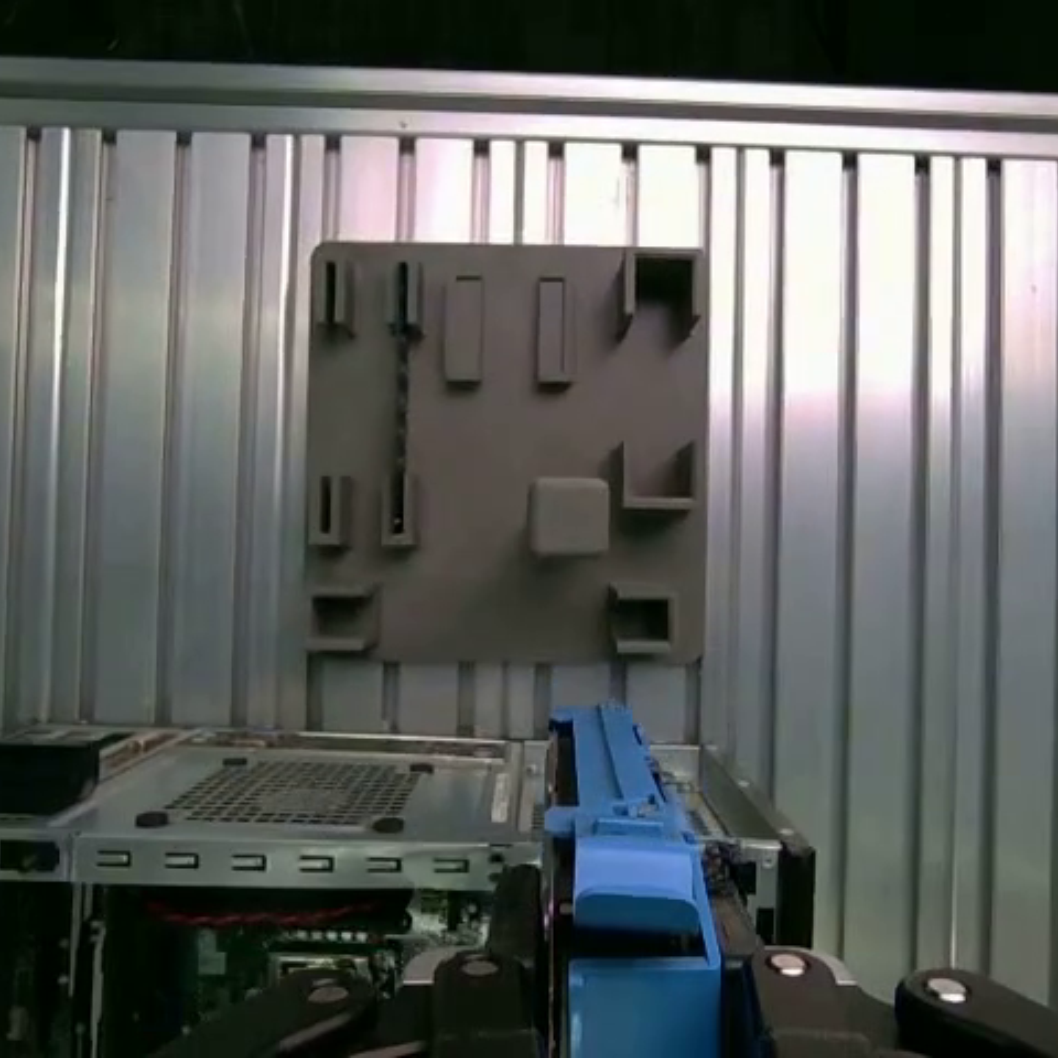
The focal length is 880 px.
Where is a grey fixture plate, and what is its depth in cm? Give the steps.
Location: (510, 395)
Opposite edges: (503, 661), (508, 249)
Size in the image = sqrt((508 - 503)^2 + (661 - 249)^2) = 412 px
Actual size: about 21.4 cm
Depth = focal length * actual size / size in the image = 880 * 21.4 / 412 = 45.7 cm
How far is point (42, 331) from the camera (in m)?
0.46
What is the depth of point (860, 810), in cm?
45.9
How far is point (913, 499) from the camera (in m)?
0.47
